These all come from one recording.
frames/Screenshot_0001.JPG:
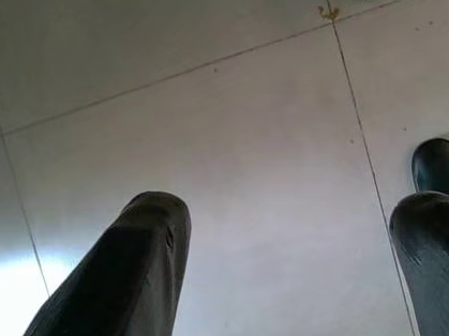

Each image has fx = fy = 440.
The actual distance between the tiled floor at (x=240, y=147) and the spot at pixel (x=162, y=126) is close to 12.8 cm.
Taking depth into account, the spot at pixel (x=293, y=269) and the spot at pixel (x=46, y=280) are 43.0 cm apart.
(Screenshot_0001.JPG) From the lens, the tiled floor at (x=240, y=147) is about 65.1 cm away.
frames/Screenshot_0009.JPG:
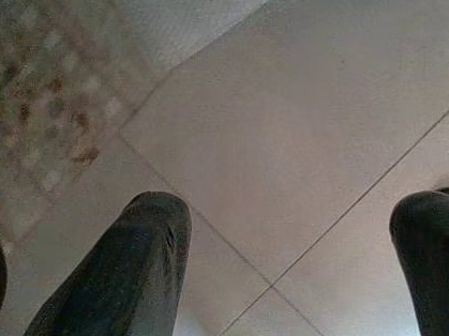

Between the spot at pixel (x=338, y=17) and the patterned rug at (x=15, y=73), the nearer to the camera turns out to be the spot at pixel (x=338, y=17).
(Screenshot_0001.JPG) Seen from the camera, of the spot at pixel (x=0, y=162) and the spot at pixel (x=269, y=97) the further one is the spot at pixel (x=0, y=162).
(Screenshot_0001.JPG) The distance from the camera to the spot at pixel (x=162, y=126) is 68.6 cm.
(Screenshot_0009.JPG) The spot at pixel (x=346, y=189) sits 60.8 cm from the camera.
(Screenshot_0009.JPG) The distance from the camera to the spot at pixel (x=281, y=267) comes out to 64.5 cm.
